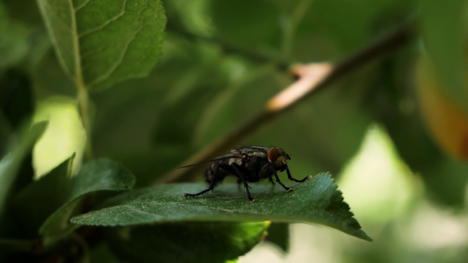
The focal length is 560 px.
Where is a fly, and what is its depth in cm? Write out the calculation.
Pixel: (247, 167)
Edge pixels: (179, 167), (311, 176)
Size in the image = sqrt((311 - 179)**2 + (176 - 167)**2) = 132 px
Physical size ~ 1.4 cm
Depth = focal length * physical size / size in the image = 560 * 1.4 / 132 = 5.9 cm
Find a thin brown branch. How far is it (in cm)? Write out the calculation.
Pixel: (294, 96)
Edge pixels: (154, 182), (410, 23)
Size in the image = sqrt((410 - 154)**2 + (182 - 23)**2) = 301 px
Physical size ~ 3.8 cm
Depth = focal length * physical size / size in the image = 560 * 3.8 / 301 = 7.1 cm
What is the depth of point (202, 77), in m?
0.080
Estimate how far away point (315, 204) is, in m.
0.040
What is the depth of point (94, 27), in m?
0.048
